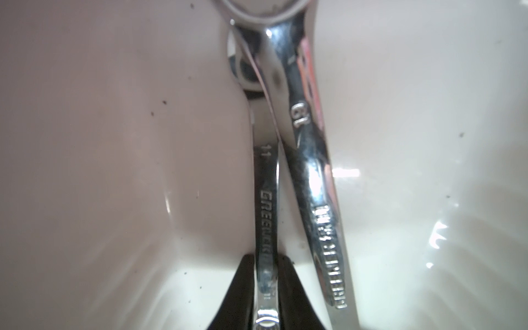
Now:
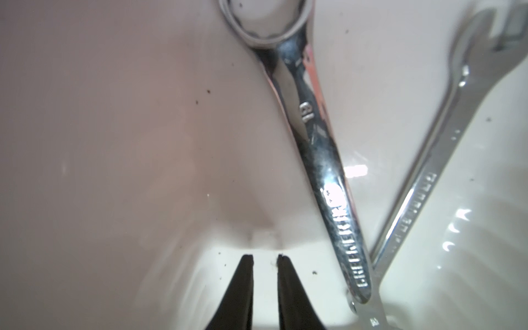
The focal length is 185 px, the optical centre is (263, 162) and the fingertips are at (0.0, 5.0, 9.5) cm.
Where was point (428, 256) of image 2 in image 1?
[408, 274]
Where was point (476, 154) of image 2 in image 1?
[452, 169]
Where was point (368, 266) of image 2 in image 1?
[348, 289]
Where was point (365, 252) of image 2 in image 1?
[347, 273]
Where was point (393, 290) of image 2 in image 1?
[371, 316]
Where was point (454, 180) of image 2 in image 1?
[432, 196]
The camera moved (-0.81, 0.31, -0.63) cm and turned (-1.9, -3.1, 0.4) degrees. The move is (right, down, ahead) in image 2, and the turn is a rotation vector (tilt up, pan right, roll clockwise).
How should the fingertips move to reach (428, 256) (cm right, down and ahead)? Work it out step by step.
In image 1: (408, 274)
Lens distortion: small, but non-square pixels can throw off triangulation
Estimated depth: about 10.5 cm
Right of the camera: about 9.4 cm
Down from the camera: about 5.0 cm
Offset = (right, down, depth) - fingertips = (9.4, 5.0, 10.5) - (0.0, 5.0, 9.5) = (9.4, 0.0, 1.0) cm
Would the fingertips close on that exact spot? no
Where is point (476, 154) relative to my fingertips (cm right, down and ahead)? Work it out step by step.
In image 1: (452, 169)
Lens distortion: small
Corrected for the turn = (452, 169) rotated by (1.9, 3.1, -0.4) degrees = (474, 162)
Parallax in y = 162 - 154 = 8 px, too small to triangulate
Estimated depth: about 7.8 cm
Right of the camera = (x - centre x) * depth / focal length = (476 - 263) * 7.8 / 185 = 9.0 cm
Down from the camera = (y - centre y) * depth / focal length = (154 - 162) * 7.8 / 185 = -0.3 cm
Offset = (right, down, depth) - fingertips = (9.0, -0.3, 7.8) - (0.0, 5.0, 9.5) = (9.0, -5.3, -1.7) cm
Would the fingertips close on that exact spot? no
